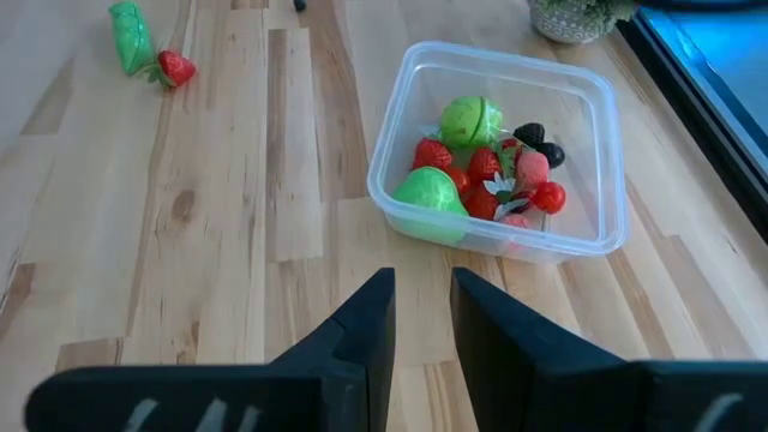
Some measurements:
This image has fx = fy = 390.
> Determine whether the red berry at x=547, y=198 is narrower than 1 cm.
Nope
